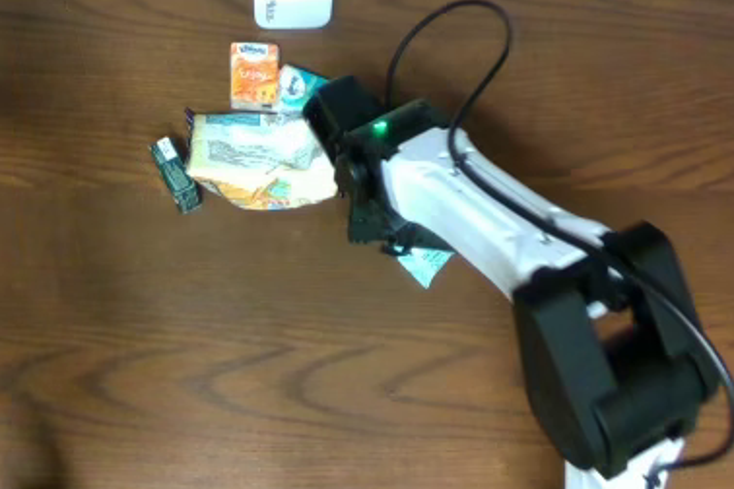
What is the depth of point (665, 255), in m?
0.490
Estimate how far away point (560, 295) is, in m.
0.484
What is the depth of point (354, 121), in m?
0.732
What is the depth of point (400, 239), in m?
0.822
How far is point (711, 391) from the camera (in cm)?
50.8
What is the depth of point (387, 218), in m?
0.728
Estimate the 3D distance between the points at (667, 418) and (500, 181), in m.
0.176
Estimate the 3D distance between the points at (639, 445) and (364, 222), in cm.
38.3
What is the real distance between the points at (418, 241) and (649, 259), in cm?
33.9
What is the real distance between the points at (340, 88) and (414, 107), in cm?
9.0
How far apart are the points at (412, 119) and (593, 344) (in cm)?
24.0
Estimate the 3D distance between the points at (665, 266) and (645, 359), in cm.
5.7
